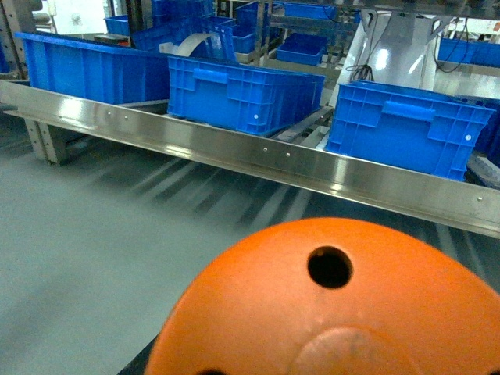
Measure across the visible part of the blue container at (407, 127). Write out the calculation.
Real size ≈ 30.4 cm
Edges: (335, 111), (475, 142)
Size in pixels = √((475 − 335)² + (142 − 111)²) = 143 px
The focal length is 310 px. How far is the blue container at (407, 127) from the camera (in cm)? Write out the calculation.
Depth = focal length × real size ÷ size in pixels = 310 × 30.4 ÷ 143 = 65.9 cm
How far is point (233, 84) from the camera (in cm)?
81.4
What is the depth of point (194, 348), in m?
0.064
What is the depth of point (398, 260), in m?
0.075
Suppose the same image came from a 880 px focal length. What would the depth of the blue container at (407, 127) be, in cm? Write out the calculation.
Depth = focal length × real size ÷ size in pixels = 880 × 30.4 ÷ 143 = 187.1 cm
